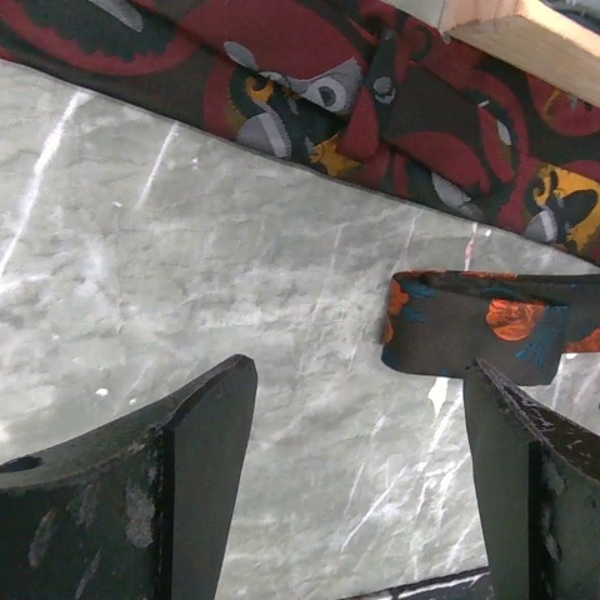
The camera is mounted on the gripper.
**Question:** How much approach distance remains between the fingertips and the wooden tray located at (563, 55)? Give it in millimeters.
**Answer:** 117 mm

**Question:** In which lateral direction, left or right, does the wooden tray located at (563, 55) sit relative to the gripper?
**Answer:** right

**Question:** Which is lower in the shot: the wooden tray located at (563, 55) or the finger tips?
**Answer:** the finger tips

